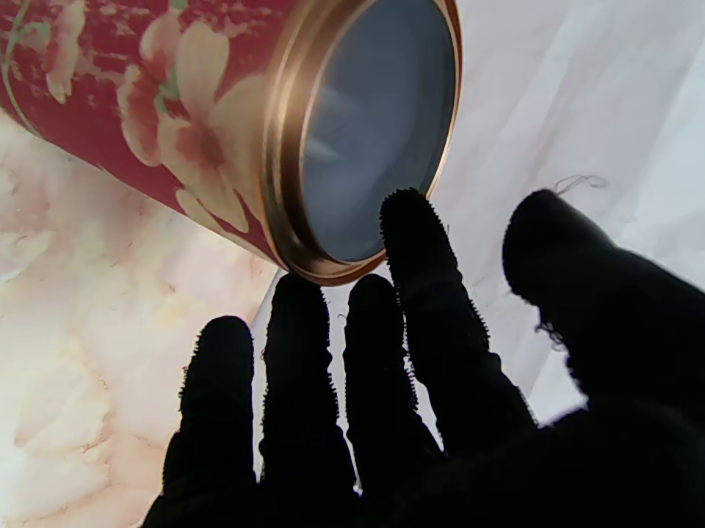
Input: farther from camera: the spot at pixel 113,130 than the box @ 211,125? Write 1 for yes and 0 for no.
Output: 1
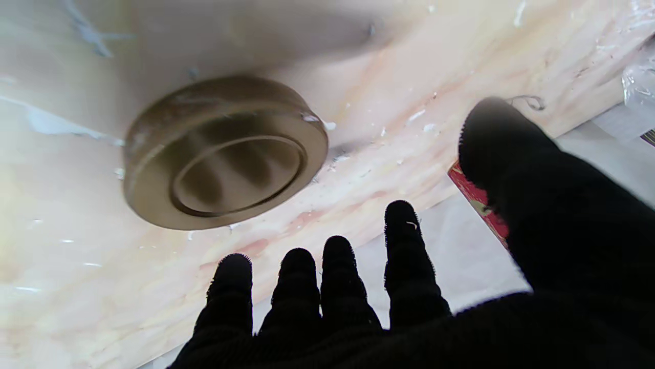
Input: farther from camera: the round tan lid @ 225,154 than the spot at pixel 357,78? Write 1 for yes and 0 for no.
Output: 0
